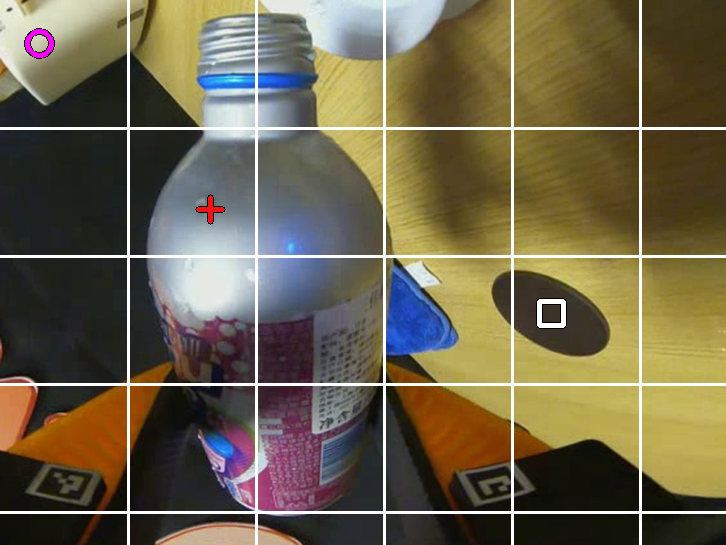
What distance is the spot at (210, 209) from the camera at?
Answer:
About 78 millimeters
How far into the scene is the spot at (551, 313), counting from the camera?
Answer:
About 299 millimeters
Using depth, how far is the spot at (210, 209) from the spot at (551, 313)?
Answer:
About 289 millimeters
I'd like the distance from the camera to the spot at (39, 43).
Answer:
About 228 millimeters
